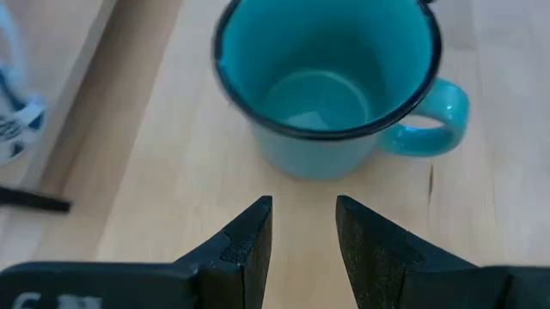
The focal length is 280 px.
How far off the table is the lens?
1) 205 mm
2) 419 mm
1)

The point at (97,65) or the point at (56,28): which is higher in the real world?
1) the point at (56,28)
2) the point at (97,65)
1)

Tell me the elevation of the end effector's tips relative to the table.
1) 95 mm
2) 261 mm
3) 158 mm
1)

